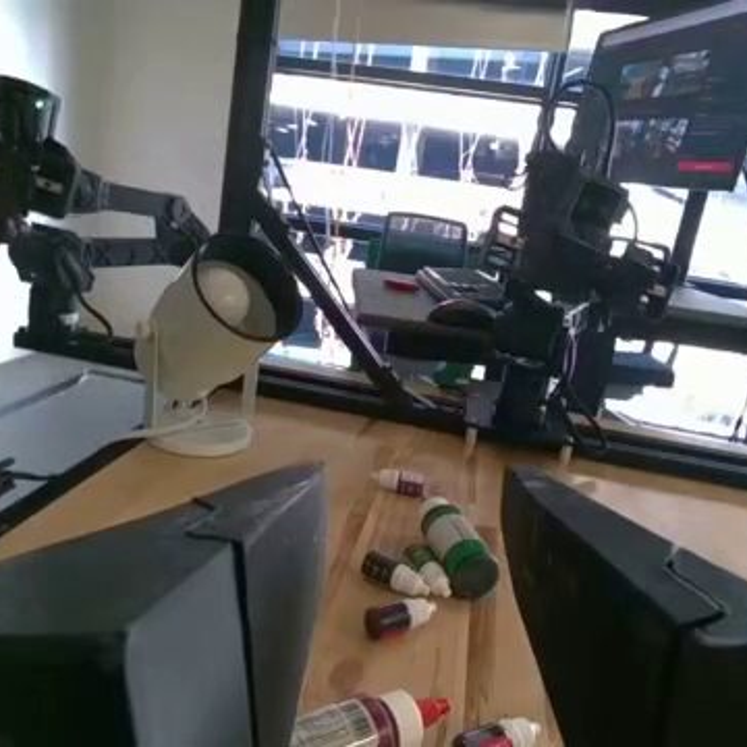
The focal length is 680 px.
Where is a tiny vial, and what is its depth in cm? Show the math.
Pixel: (380, 569)
Opposite edges: (364, 561), (428, 590)
Apparent size = √((428 − 364)² + (590 − 561)²) = 70 px
Real size ≈ 4.9 cm
Depth = focal length × real size / apparent size = 680 × 4.9 / 70 = 47.6 cm
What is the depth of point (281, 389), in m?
0.83
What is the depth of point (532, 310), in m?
0.74
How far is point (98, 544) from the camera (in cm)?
6.4
